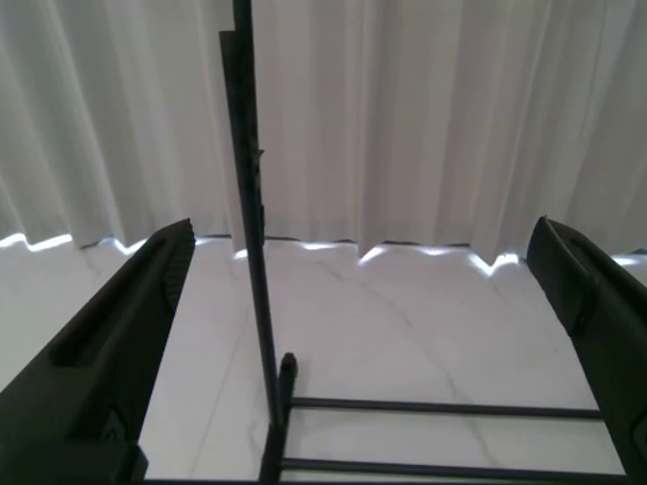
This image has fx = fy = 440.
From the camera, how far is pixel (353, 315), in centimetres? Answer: 120.7 centimetres
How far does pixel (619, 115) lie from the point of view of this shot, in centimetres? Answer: 116.0 centimetres
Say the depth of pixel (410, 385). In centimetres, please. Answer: 100.0 centimetres
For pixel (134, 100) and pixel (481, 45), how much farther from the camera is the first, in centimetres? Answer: 17.4 centimetres
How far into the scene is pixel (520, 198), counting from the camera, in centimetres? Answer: 130.7 centimetres
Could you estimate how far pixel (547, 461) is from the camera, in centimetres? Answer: 83.4 centimetres
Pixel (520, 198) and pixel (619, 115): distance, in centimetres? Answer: 32.8 centimetres
